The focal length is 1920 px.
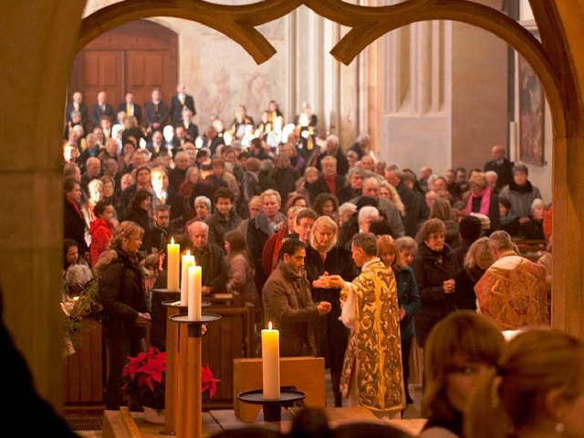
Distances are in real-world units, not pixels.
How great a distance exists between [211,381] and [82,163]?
2128cm

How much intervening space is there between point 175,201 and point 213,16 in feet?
45.3

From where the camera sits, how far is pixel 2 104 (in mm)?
4777

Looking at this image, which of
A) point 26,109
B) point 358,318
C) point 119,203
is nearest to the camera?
point 26,109

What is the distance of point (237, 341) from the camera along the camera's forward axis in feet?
39.7

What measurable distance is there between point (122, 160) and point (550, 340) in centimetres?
2657

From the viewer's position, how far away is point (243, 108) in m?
40.6

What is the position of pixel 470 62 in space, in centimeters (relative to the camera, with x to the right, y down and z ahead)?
(261, -229, 2819)

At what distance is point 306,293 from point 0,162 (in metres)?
6.92

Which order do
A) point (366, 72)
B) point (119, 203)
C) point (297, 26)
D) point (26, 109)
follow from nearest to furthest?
point (26, 109)
point (119, 203)
point (366, 72)
point (297, 26)

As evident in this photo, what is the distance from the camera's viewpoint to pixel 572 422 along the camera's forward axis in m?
3.68

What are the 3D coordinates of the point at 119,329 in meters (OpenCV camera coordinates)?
(-1.06, 0.68, 11.78)

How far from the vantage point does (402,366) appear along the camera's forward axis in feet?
38.5

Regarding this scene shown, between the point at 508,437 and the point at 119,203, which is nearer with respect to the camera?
the point at 508,437

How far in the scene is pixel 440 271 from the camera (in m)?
12.5

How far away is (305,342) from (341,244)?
3348 millimetres

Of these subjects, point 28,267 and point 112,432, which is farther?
point 112,432

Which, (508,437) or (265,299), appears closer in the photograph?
(508,437)

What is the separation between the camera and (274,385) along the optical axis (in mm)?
6005

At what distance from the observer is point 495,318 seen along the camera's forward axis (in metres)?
10.9

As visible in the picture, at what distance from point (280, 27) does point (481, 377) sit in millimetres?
41159

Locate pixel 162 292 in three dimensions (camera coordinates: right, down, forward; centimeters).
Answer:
(-52, 29, 768)

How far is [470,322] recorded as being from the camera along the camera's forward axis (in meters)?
4.08
